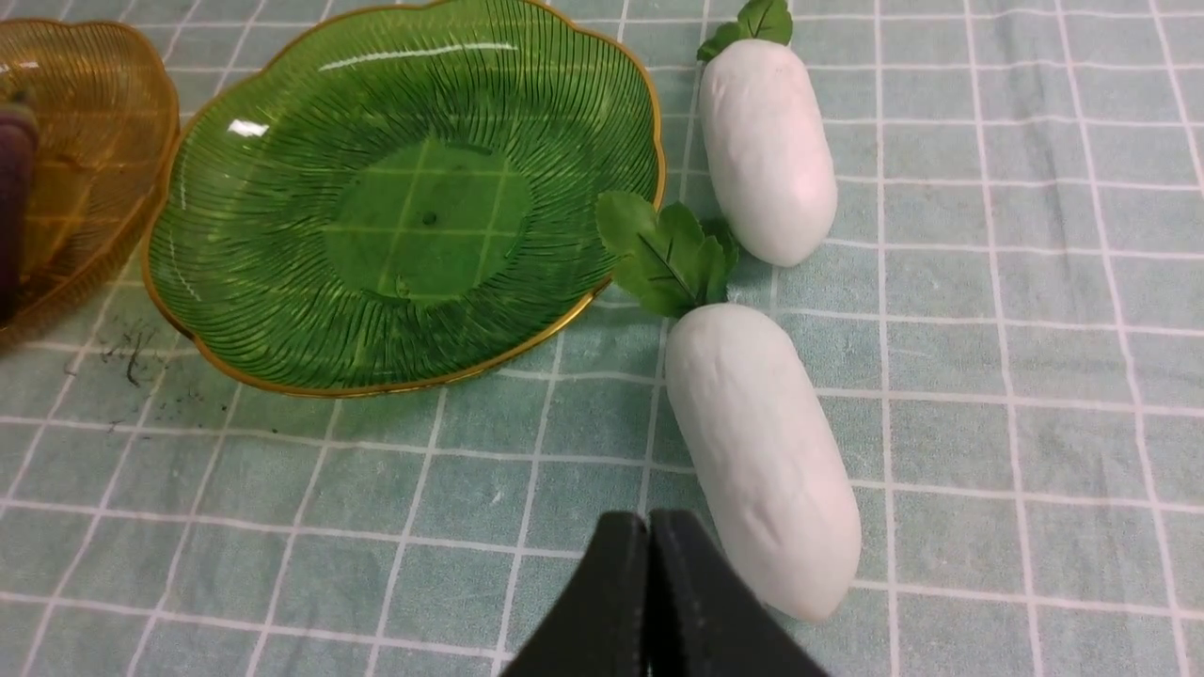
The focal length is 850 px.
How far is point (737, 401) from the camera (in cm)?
30.4
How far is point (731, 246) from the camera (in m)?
0.372
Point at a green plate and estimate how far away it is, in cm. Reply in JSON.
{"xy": [373, 252], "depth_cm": 42.7}
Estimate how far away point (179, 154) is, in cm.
42.5
